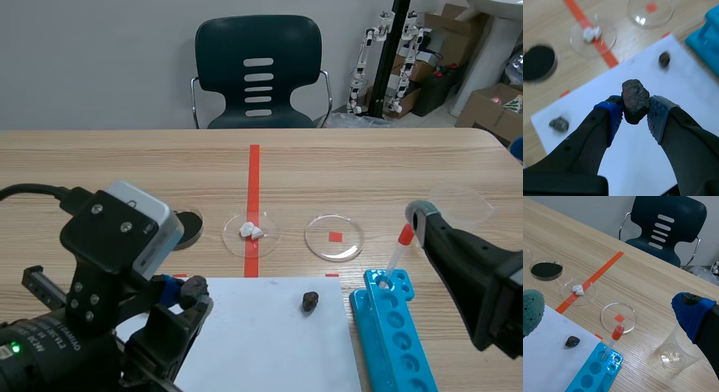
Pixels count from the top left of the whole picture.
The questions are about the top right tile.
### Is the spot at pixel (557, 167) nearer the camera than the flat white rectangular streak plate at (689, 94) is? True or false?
true

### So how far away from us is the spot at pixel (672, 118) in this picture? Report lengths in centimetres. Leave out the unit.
10.8

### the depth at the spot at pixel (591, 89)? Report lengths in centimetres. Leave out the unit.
27.0

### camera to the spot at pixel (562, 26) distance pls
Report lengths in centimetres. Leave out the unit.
31.2

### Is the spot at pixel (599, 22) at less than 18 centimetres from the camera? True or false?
false

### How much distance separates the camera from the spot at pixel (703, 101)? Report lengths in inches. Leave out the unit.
10.1

